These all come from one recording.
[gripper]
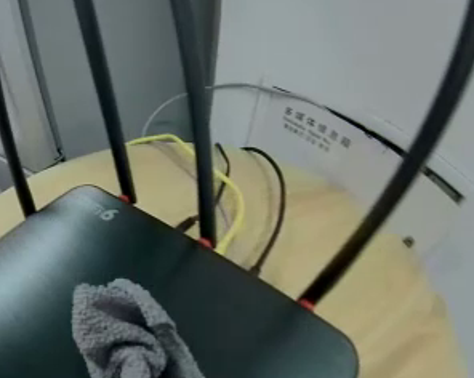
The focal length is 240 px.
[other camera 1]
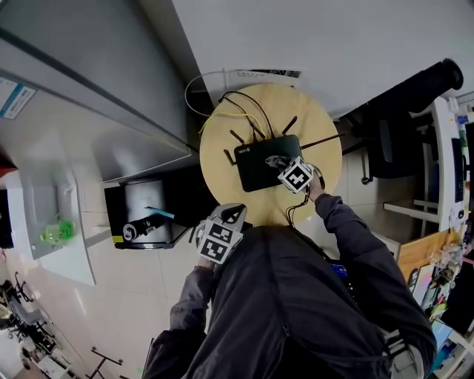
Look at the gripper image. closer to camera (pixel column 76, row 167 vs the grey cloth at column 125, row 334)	The grey cloth at column 125, row 334.
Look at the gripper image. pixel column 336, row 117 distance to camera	352 mm.
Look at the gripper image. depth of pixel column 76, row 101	336 mm.
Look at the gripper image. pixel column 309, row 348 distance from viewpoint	121 mm.
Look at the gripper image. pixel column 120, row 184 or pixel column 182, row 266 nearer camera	Pixel column 182, row 266.
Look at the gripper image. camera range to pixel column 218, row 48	424 mm.
